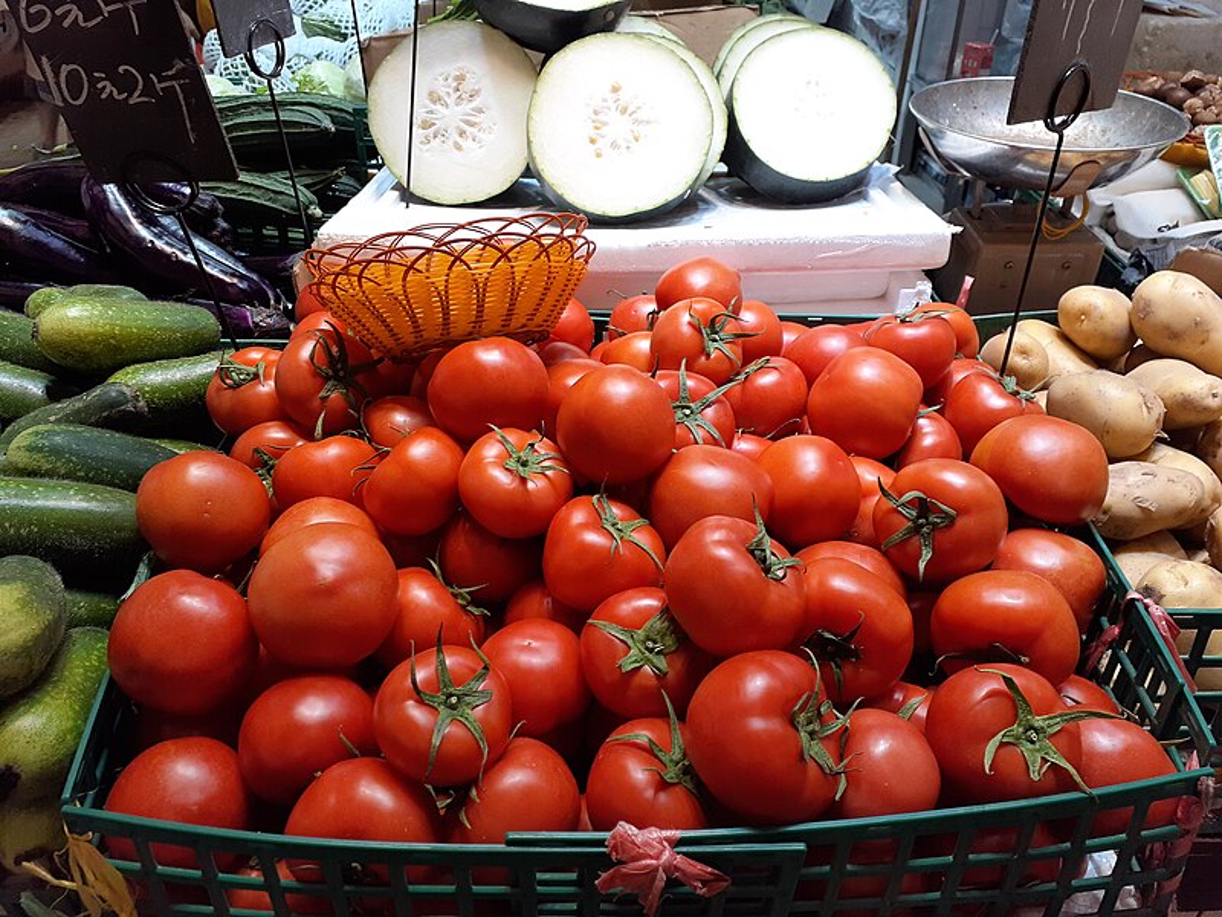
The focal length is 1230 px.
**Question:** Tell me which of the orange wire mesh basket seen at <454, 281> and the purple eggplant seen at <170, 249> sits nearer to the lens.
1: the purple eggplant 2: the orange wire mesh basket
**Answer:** 2

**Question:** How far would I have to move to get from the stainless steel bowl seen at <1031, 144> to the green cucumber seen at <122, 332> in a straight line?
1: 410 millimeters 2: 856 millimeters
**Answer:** 2

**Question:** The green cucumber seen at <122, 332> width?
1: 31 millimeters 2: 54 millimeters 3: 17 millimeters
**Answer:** 2

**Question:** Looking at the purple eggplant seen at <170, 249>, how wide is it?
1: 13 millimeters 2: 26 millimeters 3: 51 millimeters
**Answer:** 3

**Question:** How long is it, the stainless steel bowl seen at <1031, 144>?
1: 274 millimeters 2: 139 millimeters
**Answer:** 1

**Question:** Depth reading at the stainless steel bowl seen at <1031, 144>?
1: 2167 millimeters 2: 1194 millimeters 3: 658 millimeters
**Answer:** 2

